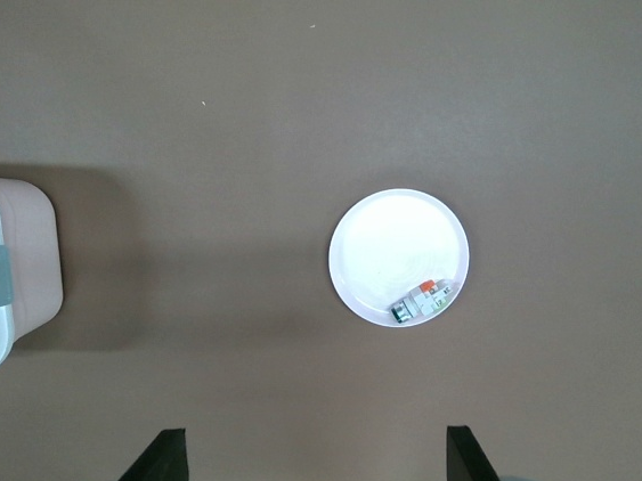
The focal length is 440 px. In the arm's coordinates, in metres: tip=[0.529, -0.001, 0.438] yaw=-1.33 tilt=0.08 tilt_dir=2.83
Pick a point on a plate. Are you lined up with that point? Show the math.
Plate: at (400, 238)
Where the gripper would land: (349, 259)
Offset right in the picture ~ 0.069 m
Offset up in the picture ~ 0.027 m
Picture right, in the arm's axes = (cos(yaw), sin(yaw)) = (cos(-1.33), sin(-1.33)) = (0.238, -0.971)
Picture up, in the arm's axes = (-sin(yaw), cos(yaw)) = (0.971, 0.238)
Move = offset right * picture right + offset up * picture up = 0.069 * (0.238, -0.971) + 0.027 * (0.971, 0.238) = (0.043, -0.061) m
Target = tip + move = (0.529, -0.001) + (0.043, -0.061) = (0.572, -0.062) m
Length of the move = sqrt(0.043**2 + (-0.061)**2) = 0.075 m
Lined up (within 0.02 m)? 0.075 >= 0.02, so no
